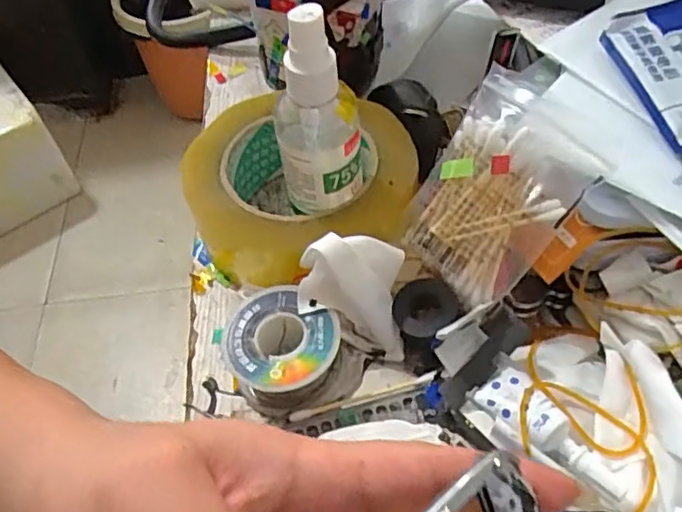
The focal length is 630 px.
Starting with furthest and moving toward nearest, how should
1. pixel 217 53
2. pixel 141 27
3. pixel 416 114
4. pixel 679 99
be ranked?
pixel 141 27 → pixel 217 53 → pixel 416 114 → pixel 679 99

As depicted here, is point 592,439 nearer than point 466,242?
Yes

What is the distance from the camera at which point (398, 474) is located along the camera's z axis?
190 millimetres

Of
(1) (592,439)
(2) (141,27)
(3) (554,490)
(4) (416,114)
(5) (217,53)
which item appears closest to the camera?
(3) (554,490)

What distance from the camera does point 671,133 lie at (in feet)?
0.929

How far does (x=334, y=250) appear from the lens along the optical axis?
27.7 centimetres

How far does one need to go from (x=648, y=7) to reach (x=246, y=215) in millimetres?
232

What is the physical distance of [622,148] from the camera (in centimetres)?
27.3

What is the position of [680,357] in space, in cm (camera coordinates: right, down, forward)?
(15.0, 4.5, 27.7)

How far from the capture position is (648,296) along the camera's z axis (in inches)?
11.38

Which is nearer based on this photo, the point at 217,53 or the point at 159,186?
the point at 217,53

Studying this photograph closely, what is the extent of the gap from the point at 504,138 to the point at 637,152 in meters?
0.058

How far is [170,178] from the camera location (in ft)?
4.646

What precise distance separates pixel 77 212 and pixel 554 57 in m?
1.265

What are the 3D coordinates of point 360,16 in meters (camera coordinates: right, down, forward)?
(0.011, -0.135, 0.352)

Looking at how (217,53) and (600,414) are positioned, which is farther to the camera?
(217,53)

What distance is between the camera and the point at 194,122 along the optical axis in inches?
60.26

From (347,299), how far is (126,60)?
56.01 inches

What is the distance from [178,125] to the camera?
152.8 cm

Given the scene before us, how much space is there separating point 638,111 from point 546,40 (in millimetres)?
72

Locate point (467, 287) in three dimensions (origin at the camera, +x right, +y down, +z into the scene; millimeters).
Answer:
(60, 15, 298)

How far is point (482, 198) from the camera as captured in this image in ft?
0.940

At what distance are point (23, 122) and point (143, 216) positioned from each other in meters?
0.298
